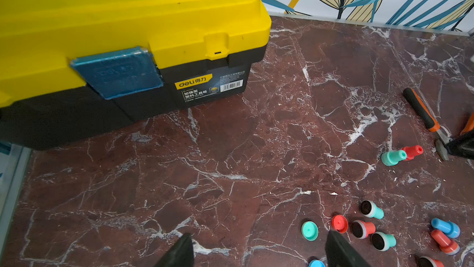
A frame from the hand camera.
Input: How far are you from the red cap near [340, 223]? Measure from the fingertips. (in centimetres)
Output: Approximately 28 cm
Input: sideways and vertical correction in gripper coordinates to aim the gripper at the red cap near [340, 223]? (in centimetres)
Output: Right 14 cm, down 18 cm
